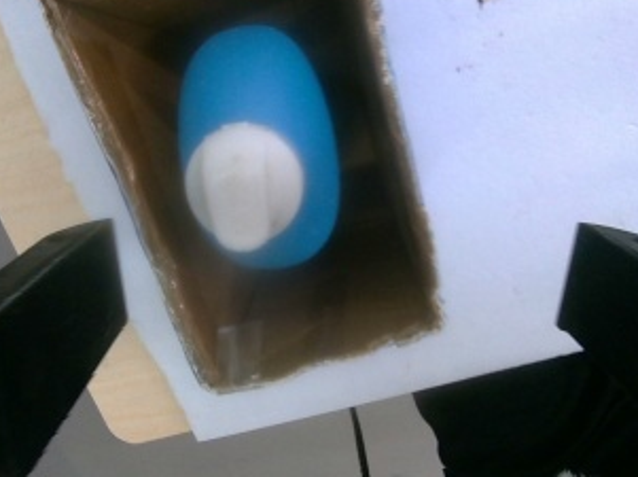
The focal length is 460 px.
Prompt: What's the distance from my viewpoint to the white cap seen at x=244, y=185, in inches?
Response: Around 4.6 inches

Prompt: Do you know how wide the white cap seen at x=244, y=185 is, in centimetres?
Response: Around 3.2 centimetres

